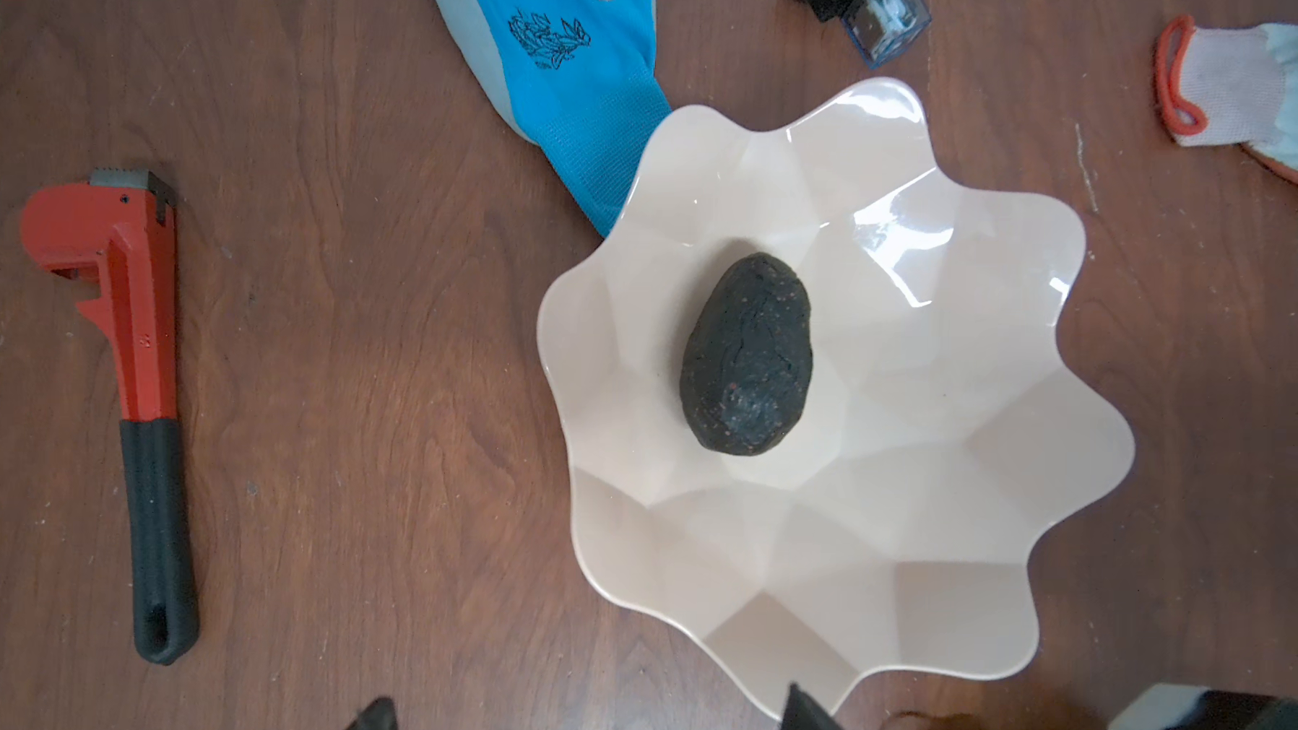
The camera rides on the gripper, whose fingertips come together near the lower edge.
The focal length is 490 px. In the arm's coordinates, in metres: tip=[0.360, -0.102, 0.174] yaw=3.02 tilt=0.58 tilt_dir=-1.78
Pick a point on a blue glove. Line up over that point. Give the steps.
Blue glove: pixel (558, 51)
Where the gripper would land: (568, 578)
Error right in the picture ≈ -0.007 m
Error up in the picture ≈ 0.266 m
Picture right, in the arm's axes = (cos(yaw), sin(yaw)) = (cos(3.02), sin(3.02)) = (-0.993, 0.121)
Picture up, in the arm's axes = (-sin(yaw), cos(yaw)) = (-0.121, -0.993)
Move = error right * picture right + error up * picture up = -0.007 * (-0.993, 0.121) + 0.266 * (-0.121, -0.993) = (-0.025, -0.265) m
Target = tip + move = (0.360, -0.102) + (-0.025, -0.265) = (0.335, -0.367) m
Length of the move = sqrt((-0.025)^2 + (-0.265)^2) = 0.266 m
Lined up to begin with (within 0.02 m)? 0.266 >= 0.02, so no
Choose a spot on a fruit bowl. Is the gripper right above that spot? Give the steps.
Fruit bowl: pixel (833, 557)
Where the gripper would land: (568, 578)
Error right in the picture ≈ 0.129 m
Error up in the picture ≈ 0.013 m
Picture right, in the arm's axes = (cos(yaw), sin(yaw)) = (cos(3.02), sin(3.02)) = (-0.993, 0.121)
Picture up, in the arm's axes = (-sin(yaw), cos(yaw)) = (-0.121, -0.993)
Move = error right * picture right + error up * picture up = 0.129 * (-0.993, 0.121) + 0.013 * (-0.121, -0.993) = (-0.130, 0.003) m
Target = tip + move = (0.360, -0.102) + (-0.130, 0.003) = (0.230, -0.099) m
Length of the move = sqrt((-0.130)^2 + 0.003^2) = 0.130 m
Lined up (within 0.02 m)? 0.130 >= 0.02, so no
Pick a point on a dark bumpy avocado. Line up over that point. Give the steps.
Dark bumpy avocado: pixel (746, 361)
Where the gripper would land: (568, 578)
Error right in the picture ≈ 0.074 m
Error up in the picture ≈ 0.094 m
Picture right, in the arm's axes = (cos(yaw), sin(yaw)) = (cos(3.02), sin(3.02)) = (-0.993, 0.121)
Picture up, in the arm's axes = (-sin(yaw), cos(yaw)) = (-0.121, -0.993)
Move = error right * picture right + error up * picture up = 0.074 * (-0.993, 0.121) + 0.094 * (-0.121, -0.993) = (-0.085, -0.084) m
Target = tip + move = (0.360, -0.102) + (-0.085, -0.084) = (0.275, -0.186) m
Length of the move = sqrt((-0.085)^2 + (-0.084)^2) = 0.120 m
Lined up to begin with (within 0.02 m)? 0.120 >= 0.02, so no
